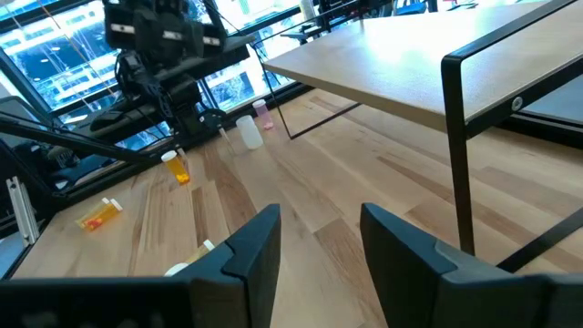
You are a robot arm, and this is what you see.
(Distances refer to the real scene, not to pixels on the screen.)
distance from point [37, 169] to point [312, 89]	65.9 cm
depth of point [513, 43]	21.0 cm
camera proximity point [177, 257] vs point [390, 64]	point [390, 64]
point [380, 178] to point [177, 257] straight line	27.6 cm
